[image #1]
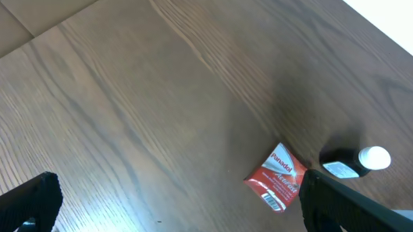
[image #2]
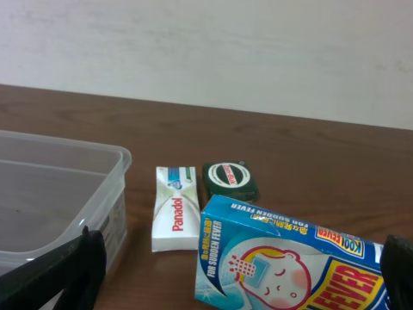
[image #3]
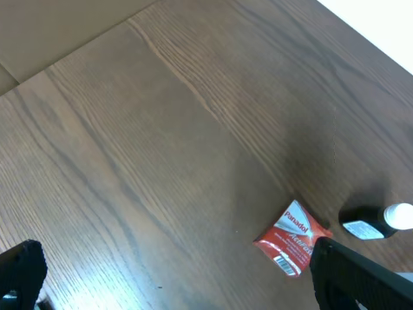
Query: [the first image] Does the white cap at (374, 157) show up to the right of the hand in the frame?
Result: yes
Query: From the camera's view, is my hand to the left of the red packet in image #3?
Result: yes
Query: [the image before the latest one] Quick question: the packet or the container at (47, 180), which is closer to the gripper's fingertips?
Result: the packet
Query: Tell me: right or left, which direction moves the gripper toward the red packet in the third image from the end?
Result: right
